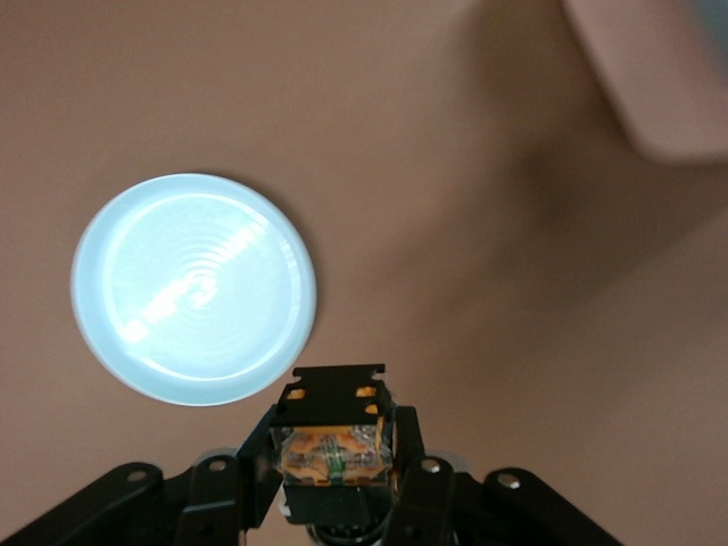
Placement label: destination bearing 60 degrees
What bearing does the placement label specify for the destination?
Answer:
The placement label specifies a bearing of 60 degrees.
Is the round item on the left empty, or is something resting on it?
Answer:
The round item is empty.
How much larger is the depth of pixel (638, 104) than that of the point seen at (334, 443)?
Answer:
roughly 20.0 centimetres
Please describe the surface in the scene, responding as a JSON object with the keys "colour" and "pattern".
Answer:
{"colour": "brown", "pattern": "plain"}
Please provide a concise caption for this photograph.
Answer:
Pale blue plate near a black gripper
